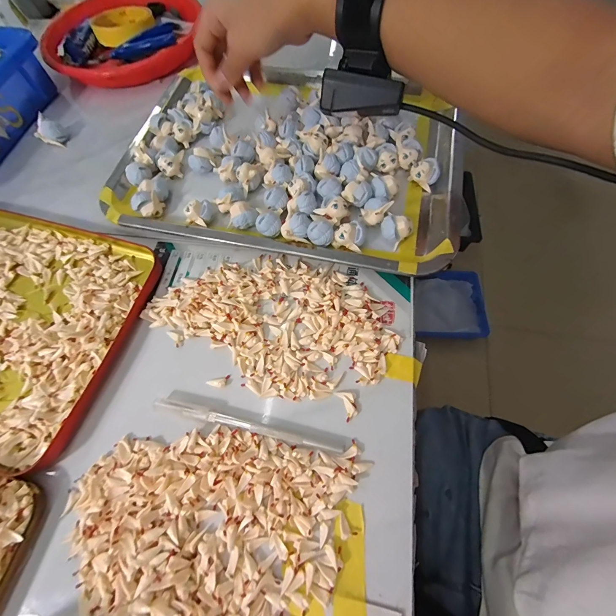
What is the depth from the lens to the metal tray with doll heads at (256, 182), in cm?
32.0
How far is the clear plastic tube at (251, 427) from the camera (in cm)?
22.5
